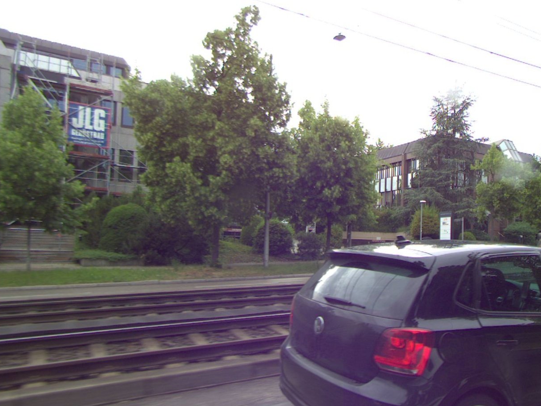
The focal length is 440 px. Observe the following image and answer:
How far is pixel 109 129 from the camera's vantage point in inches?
1273

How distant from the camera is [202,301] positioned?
8.78 metres

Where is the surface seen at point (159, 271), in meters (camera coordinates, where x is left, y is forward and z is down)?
(4.58, 18.69, 2.78)

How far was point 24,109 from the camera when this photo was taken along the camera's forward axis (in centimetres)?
1779

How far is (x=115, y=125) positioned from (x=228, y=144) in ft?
55.0

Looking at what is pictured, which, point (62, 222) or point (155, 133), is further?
point (155, 133)

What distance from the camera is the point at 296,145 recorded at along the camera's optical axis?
2357 cm

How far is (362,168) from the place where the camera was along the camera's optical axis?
2328 cm

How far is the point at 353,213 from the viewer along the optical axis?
21586 mm

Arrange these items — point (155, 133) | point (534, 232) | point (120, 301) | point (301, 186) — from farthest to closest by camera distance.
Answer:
1. point (534, 232)
2. point (301, 186)
3. point (155, 133)
4. point (120, 301)

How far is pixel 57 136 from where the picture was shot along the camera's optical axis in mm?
18691

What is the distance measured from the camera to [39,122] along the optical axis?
715 inches

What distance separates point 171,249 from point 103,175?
11.1 meters

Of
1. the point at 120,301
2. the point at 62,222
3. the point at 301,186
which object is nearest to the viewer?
the point at 120,301

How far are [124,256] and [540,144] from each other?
3378cm

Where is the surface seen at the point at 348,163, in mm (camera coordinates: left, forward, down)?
(-3777, 21023, -1842)

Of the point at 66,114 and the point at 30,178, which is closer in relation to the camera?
the point at 30,178

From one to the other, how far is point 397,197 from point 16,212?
42.0 metres

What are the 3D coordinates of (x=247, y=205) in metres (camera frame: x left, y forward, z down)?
(1.03, 20.29, 0.15)

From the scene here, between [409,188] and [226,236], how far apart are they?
1870 centimetres

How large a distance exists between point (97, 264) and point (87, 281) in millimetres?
3289

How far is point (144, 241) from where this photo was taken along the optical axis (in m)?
23.0

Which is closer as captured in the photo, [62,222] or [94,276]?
[94,276]
